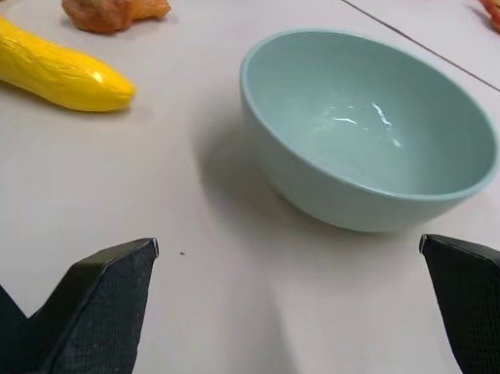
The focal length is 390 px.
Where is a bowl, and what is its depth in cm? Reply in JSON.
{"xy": [367, 125], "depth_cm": 24.6}
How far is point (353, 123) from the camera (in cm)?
24.7
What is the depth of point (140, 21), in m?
0.31
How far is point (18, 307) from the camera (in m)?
0.15
